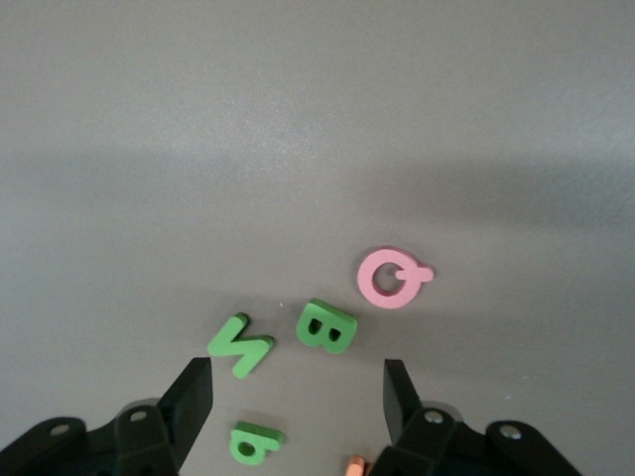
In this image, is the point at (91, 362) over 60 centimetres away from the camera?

no

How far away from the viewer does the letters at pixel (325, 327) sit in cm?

approx. 21.7 centimetres

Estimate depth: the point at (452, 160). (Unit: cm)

approx. 19.5 centimetres

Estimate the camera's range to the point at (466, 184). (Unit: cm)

approx. 19.6 centimetres

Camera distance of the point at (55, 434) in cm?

approx. 9.9 centimetres

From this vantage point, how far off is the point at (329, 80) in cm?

approx. 19.8 centimetres

